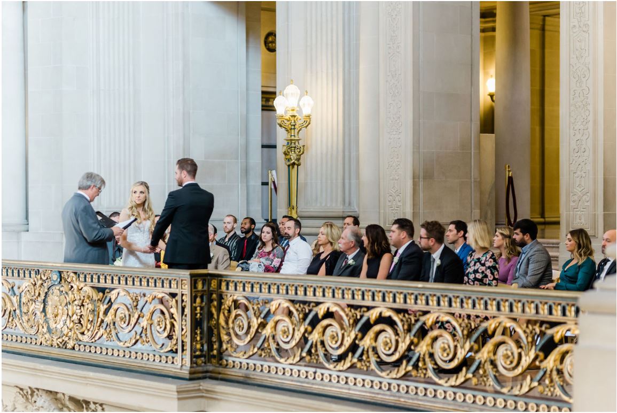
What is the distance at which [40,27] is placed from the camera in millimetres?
19562

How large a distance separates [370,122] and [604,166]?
13.9 ft

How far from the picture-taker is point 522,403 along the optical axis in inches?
219

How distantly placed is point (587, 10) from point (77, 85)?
37.4ft

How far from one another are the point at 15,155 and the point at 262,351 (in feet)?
47.5

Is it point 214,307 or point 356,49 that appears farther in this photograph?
point 356,49

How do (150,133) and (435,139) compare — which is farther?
(150,133)

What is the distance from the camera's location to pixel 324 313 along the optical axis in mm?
6875

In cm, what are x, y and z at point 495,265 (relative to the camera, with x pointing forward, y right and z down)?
(871, 180, 56)

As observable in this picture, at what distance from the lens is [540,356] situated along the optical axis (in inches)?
218

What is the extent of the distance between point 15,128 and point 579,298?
17.3 meters

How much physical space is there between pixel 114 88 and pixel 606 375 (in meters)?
15.3

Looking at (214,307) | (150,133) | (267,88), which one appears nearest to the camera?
(214,307)

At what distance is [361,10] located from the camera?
564 inches

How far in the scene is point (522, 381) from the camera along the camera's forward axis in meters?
6.29

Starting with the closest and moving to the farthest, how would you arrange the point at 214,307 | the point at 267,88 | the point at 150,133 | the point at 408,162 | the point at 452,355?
the point at 452,355, the point at 214,307, the point at 408,162, the point at 150,133, the point at 267,88

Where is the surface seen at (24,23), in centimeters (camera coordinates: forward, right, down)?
(2014, -634, -408)

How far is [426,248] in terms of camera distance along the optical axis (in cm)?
842

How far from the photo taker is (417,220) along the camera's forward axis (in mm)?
13773

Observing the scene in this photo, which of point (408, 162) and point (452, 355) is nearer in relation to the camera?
point (452, 355)

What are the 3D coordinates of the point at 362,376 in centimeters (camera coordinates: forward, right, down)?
(642, 39, 121)

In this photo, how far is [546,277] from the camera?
922cm

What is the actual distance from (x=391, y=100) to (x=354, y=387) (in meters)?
8.06
